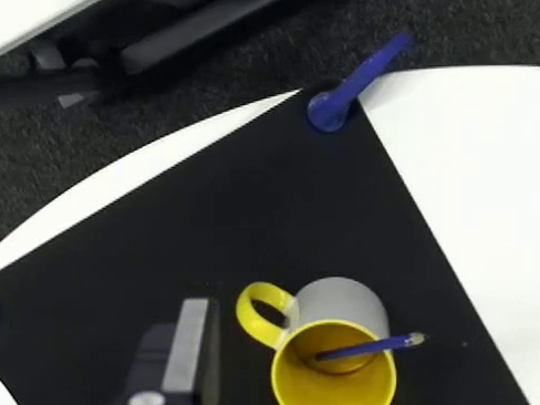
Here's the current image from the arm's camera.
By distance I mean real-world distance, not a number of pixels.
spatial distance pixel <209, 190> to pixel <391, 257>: 14.6cm
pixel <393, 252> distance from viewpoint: 57.0cm
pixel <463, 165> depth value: 55.0cm
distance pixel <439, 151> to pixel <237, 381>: 24.2cm
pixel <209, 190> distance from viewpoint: 57.7cm
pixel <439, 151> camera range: 55.0cm
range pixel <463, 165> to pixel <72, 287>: 31.8cm
